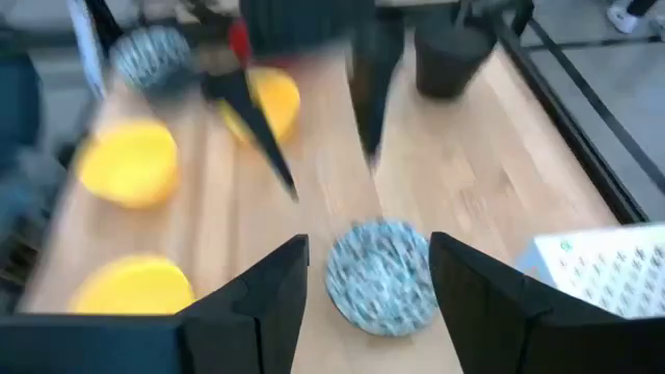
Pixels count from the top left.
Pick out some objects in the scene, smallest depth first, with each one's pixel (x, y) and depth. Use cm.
1. white perforated box: [620, 271], 25.1 cm
2. yellow bowl: [129, 285], 36.2 cm
3. gray patterned round coaster: [378, 275], 37.5 cm
4. yellow bowl: [134, 164], 47.0 cm

